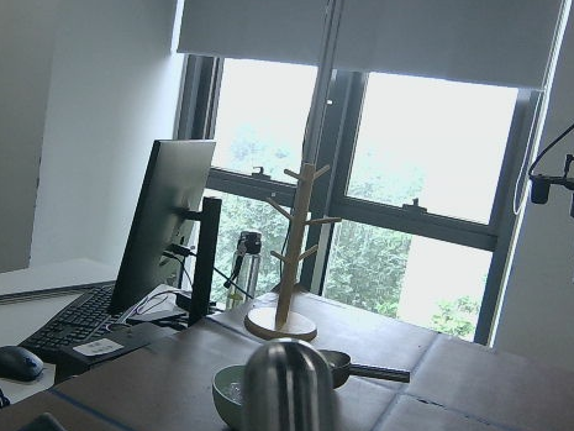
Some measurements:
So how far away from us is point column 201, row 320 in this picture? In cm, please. 115.1
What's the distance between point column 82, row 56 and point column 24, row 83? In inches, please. 10.7
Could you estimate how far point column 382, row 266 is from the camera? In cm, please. 297.5
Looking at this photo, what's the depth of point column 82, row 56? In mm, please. 2430
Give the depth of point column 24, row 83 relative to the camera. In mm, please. 2323
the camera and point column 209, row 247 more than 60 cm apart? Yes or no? yes
